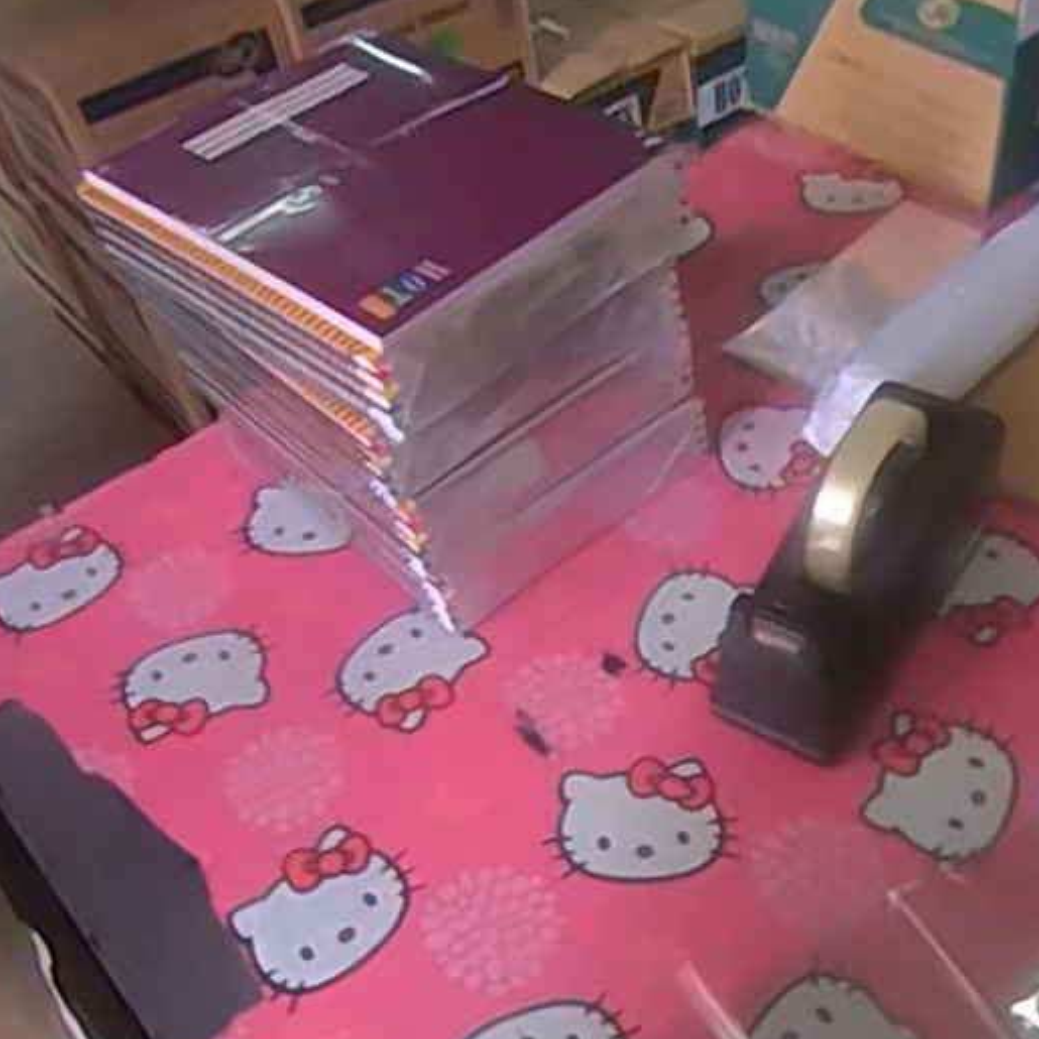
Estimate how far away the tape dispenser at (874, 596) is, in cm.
67.7
